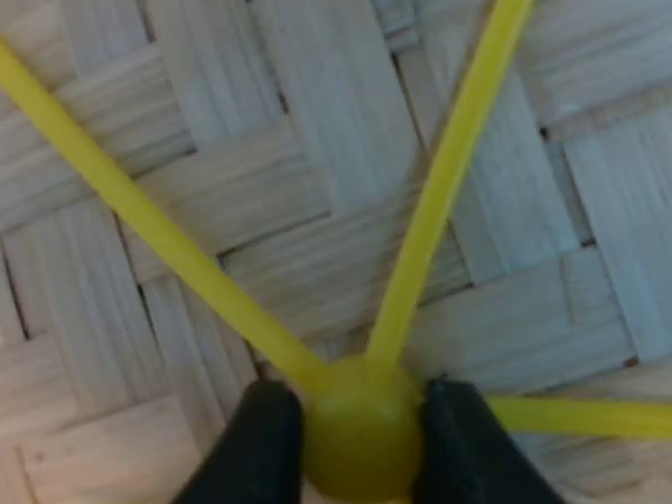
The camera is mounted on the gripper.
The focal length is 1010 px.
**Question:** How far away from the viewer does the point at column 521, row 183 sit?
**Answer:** The camera is 143 mm from the point at column 521, row 183.

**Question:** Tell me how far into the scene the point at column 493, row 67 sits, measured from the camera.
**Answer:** About 144 mm from the camera.

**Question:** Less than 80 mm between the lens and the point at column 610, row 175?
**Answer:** No

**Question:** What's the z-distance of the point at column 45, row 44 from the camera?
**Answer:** 160 mm, roughly.

